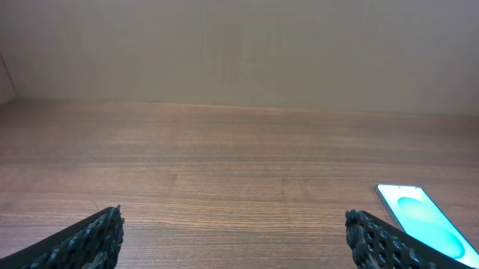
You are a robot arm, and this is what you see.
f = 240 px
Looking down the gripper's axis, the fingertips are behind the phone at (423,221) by six inches.
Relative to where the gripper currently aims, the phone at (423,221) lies nine inches right and six inches down.
